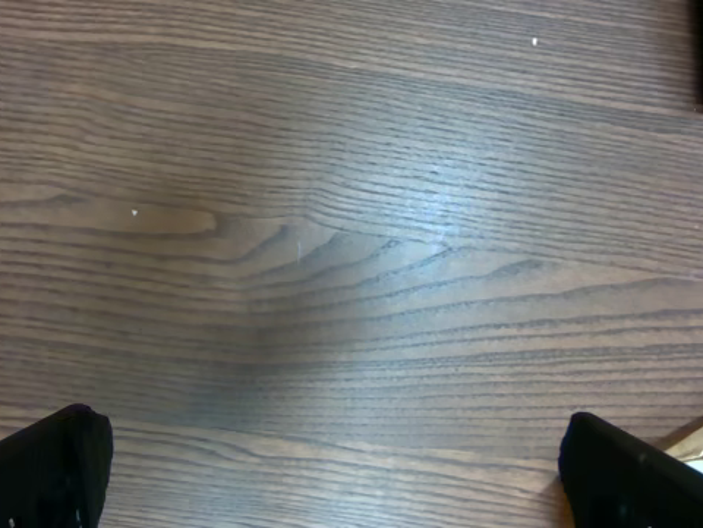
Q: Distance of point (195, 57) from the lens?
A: about 25.1 centimetres
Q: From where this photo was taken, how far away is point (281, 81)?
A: about 25.6 centimetres
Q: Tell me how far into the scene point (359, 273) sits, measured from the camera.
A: about 26.9 centimetres
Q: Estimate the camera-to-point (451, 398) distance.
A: about 28.1 centimetres
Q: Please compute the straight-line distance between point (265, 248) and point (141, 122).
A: about 9.5 centimetres
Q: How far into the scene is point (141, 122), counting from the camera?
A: about 25.1 centimetres
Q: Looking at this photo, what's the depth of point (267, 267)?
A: about 26.4 centimetres
